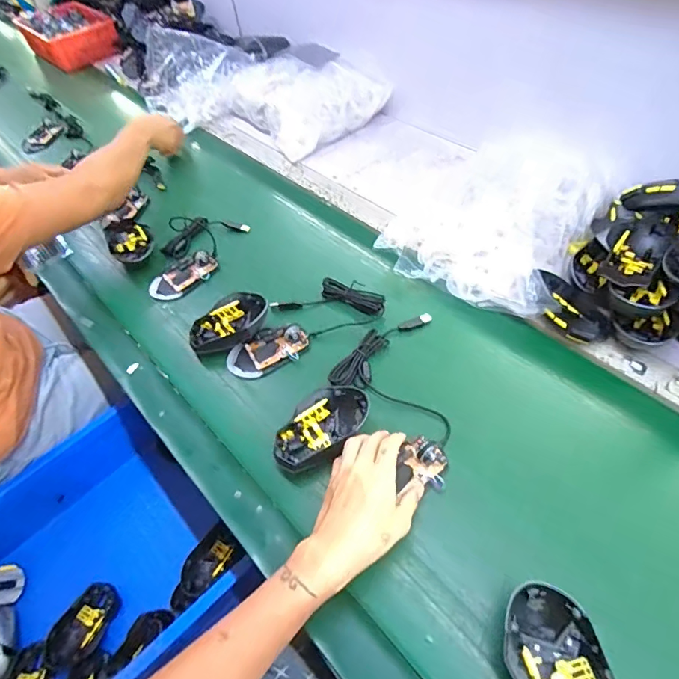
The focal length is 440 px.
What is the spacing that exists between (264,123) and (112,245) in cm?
42.1

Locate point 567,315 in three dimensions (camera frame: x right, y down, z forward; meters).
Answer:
(0.286, -0.030, 0.557)

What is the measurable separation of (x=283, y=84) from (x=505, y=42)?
413 millimetres

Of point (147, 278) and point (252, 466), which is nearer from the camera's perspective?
point (252, 466)

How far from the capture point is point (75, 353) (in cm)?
86.1

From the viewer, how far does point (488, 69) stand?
82.3cm

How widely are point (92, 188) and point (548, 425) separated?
722mm

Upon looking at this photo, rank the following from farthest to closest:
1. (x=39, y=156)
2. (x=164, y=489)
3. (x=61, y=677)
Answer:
1. (x=39, y=156)
2. (x=164, y=489)
3. (x=61, y=677)

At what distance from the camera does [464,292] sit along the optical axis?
631mm

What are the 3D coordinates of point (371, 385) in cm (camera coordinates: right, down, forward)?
(4.0, 5.8, 56.2)

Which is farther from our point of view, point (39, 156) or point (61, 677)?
point (39, 156)

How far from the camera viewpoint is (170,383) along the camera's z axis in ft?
1.961

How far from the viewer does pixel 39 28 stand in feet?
4.124

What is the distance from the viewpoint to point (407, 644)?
40.2 cm

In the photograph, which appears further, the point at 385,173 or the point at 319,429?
the point at 385,173

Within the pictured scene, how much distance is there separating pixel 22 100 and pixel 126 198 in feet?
2.494

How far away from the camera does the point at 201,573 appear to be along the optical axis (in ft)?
2.264

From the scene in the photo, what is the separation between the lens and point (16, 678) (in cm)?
66.1

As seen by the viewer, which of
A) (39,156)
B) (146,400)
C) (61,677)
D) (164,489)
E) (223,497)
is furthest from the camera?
(39,156)

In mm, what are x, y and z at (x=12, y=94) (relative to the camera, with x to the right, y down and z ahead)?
(-878, -657, 1190)

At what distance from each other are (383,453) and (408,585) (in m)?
0.126

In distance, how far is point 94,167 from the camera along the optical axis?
0.678m

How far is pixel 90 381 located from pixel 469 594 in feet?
2.441
